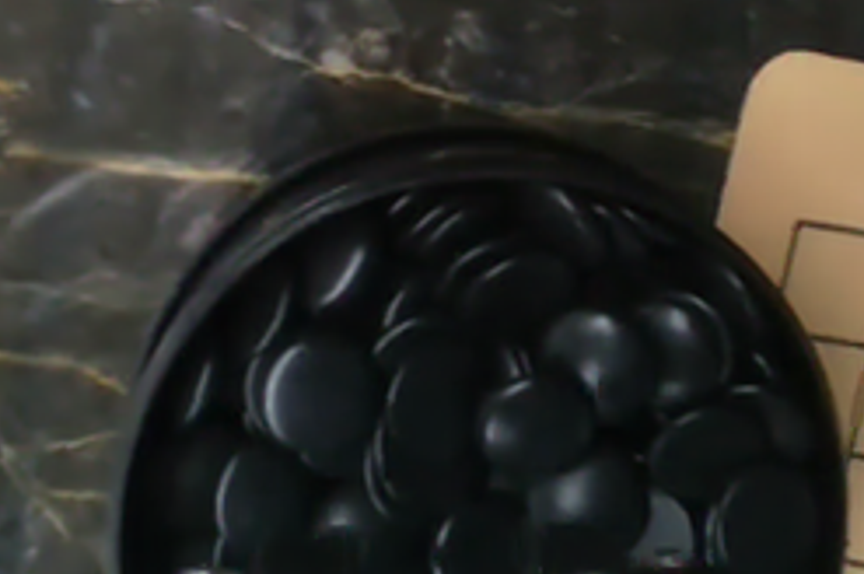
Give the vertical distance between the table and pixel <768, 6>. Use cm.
Its height is 0.0 cm.
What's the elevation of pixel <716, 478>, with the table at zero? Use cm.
It's 4.8 cm up.
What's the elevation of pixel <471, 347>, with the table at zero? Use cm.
Its height is 4.5 cm.
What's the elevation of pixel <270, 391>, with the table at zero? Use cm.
Its height is 4.3 cm.
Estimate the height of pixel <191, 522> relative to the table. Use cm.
It's 4.2 cm up.
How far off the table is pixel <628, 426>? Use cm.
It's 4.5 cm up.
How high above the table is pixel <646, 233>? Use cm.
It's 4.8 cm up.
